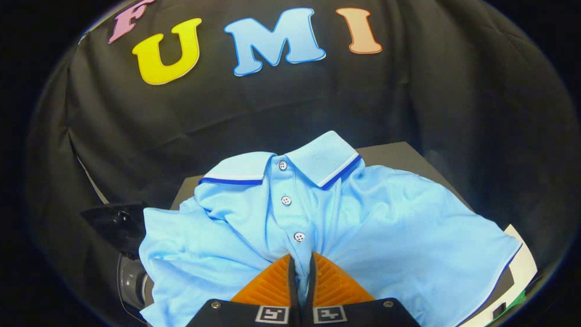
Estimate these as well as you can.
In this photo, of the light blue polo shirt near column 384, row 233 and the spot at column 166, row 188, the one closer to the camera is the light blue polo shirt near column 384, row 233.
From where the picture was taken, the spot at column 373, row 174 is about 202mm away.
The distance from the camera to the spot at column 296, row 194 is 193mm.
The spot at column 271, row 107 lies at roughly 732mm from the camera.
How much farther the spot at column 211, row 260 is than the spot at column 261, row 299 from the camera: 70mm.
The vector from the spot at column 261, row 299 to the light blue polo shirt near column 384, row 233 has a length of 118mm.
